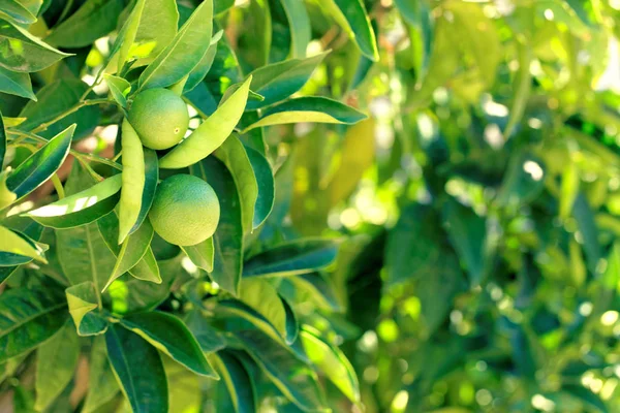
Question: Distance of the unripe citrus fruit at (184, 210) from camera < 0.4 m?
Options: No | Yes
Answer: No

Question: the camera and the green leaf at (225, 225) less than 2 m apart?
Options: Yes | No
Answer: Yes

Question: Which sits closer to the camera, pixel (266, 311) or the dark green leaf at (308, 113), in this frame?
Options: pixel (266, 311) | the dark green leaf at (308, 113)
Answer: the dark green leaf at (308, 113)

Question: How far away does pixel (181, 231) sit from the point where this was shot?
Options: 0.720 m | 1.173 m
Answer: 0.720 m

Question: When you look at this picture and think about how far things are from the camera, which would you say is nearer, pixel (51, 285) or pixel (32, 60)?
Options: pixel (32, 60) | pixel (51, 285)
Answer: pixel (32, 60)

Question: Tell me the distance between the dark green leaf at (308, 113) and pixel (32, 60).
Options: 0.117 m | 0.180 m
Answer: 0.180 m

